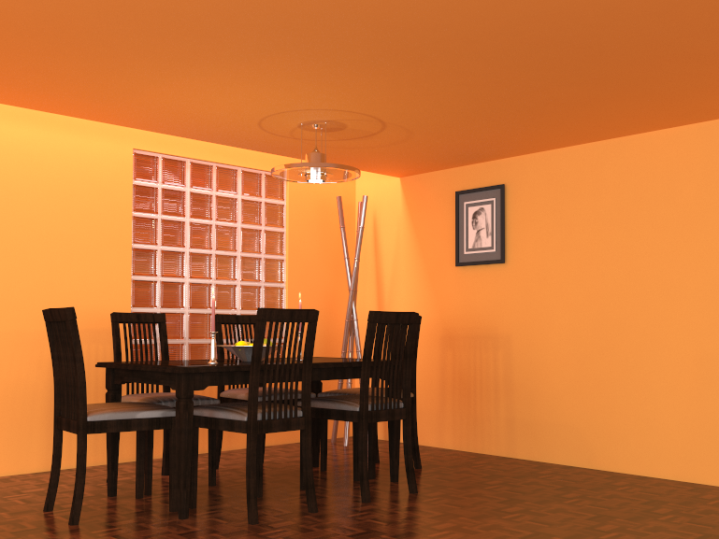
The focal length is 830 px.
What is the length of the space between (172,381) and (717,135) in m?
2.72

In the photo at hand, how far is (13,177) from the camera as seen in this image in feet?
13.6

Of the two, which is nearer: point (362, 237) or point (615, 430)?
point (615, 430)

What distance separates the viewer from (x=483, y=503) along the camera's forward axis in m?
3.40

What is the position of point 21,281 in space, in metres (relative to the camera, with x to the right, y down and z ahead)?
(-1.68, 0.06, 4.13)

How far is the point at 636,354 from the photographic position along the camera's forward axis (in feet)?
13.6

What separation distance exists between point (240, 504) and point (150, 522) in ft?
1.41

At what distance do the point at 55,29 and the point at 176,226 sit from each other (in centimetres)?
205

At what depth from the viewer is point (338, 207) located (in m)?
5.31

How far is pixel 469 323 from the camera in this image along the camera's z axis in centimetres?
493

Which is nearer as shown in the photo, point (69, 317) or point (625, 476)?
point (69, 317)

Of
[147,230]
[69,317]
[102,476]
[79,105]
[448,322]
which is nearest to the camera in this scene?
[69,317]

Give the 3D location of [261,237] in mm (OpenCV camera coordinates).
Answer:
(-611, -196, 5171)

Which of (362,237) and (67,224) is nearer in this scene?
(67,224)

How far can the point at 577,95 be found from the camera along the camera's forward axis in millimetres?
3539

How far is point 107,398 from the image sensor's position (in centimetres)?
355

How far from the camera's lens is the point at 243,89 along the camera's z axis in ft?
11.4

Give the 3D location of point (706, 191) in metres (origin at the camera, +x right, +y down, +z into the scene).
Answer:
(1.64, -0.37, 3.93)

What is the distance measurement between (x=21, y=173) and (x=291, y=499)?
2127 millimetres

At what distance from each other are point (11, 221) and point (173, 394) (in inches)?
48.2

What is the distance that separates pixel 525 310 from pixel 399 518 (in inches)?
73.1

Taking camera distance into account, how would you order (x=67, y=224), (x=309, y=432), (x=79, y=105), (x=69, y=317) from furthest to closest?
(x=67, y=224), (x=79, y=105), (x=309, y=432), (x=69, y=317)

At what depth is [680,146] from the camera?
405 centimetres
